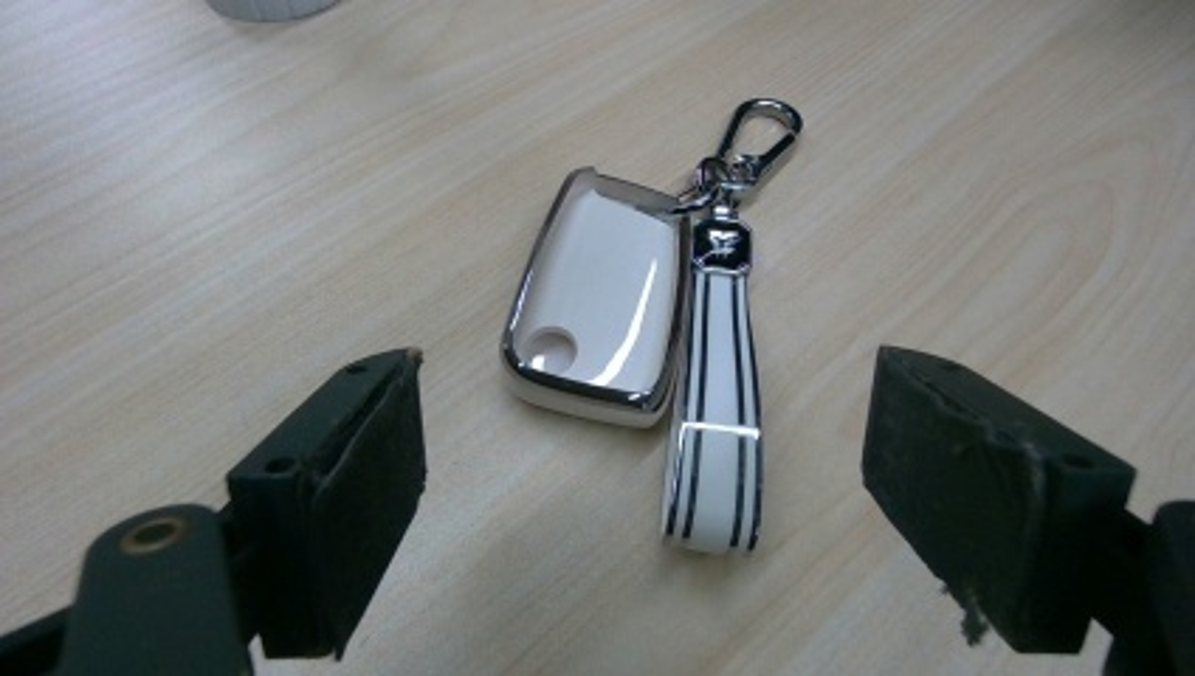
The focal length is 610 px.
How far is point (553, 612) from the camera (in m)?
0.125
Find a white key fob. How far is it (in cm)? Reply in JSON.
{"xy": [590, 330], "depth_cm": 14.6}
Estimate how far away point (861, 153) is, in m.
0.193
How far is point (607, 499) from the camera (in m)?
0.137
